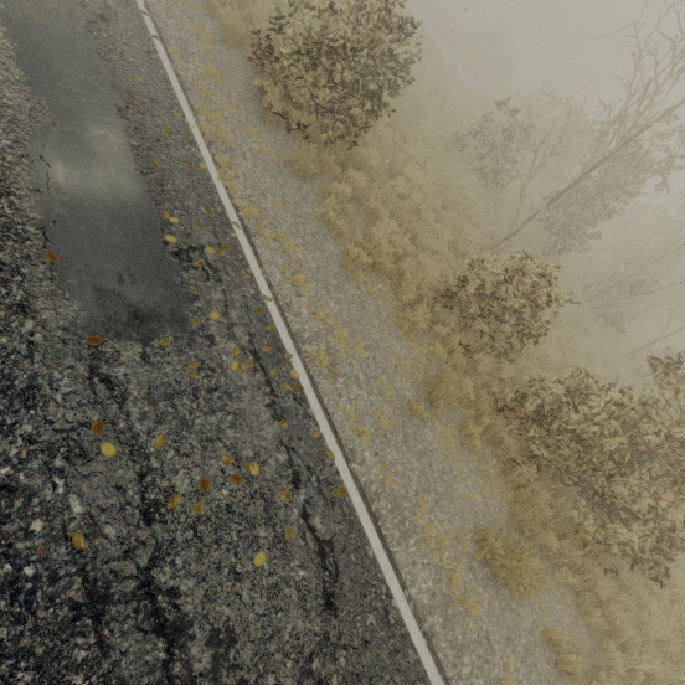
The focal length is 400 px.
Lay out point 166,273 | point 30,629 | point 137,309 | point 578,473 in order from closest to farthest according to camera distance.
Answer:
point 30,629
point 137,309
point 166,273
point 578,473

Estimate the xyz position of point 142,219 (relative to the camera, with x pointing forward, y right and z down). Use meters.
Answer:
(5.41, -2.69, -1.66)

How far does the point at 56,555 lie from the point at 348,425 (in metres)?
3.56

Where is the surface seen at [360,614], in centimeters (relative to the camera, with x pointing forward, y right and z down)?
(436, 20, 300)

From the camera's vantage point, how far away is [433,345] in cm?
794

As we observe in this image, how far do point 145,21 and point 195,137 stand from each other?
323 cm

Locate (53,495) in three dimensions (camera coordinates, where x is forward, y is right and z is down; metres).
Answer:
(3.40, -2.43, 1.29)

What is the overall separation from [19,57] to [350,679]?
8785mm

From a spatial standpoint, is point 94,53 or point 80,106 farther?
point 94,53

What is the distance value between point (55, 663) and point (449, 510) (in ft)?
16.2

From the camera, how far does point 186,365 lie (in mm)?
4688

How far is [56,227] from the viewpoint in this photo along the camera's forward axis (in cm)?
464

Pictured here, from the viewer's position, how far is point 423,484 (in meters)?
6.09

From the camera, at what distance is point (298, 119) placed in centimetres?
941

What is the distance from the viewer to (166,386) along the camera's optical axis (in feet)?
14.5

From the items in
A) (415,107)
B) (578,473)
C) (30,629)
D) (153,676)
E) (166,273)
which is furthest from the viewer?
(415,107)

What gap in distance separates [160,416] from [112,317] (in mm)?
1266

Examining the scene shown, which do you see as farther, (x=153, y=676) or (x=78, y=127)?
(x=78, y=127)

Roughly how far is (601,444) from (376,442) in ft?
14.7

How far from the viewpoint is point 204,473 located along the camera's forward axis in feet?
13.7

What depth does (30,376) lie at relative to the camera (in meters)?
3.74

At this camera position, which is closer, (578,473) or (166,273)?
(166,273)

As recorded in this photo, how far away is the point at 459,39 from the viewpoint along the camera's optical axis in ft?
104
